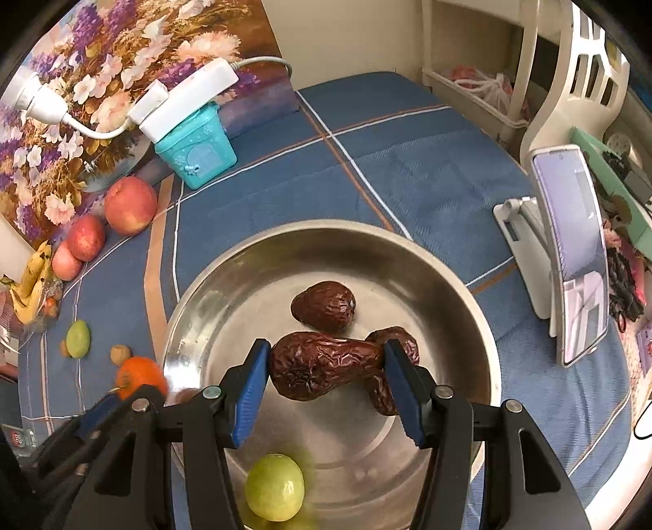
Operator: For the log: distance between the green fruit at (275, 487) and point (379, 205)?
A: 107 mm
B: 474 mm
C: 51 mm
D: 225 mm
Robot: D
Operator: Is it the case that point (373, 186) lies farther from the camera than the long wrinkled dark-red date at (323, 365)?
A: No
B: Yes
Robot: B
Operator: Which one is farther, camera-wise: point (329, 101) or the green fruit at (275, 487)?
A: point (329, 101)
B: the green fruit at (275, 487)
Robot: A
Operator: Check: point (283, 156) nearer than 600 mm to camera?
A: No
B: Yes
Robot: B
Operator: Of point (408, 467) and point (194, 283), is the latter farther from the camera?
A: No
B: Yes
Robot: B
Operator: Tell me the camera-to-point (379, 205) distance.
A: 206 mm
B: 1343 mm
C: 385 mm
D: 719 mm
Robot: A
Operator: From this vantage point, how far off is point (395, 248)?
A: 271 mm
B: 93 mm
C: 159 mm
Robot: C
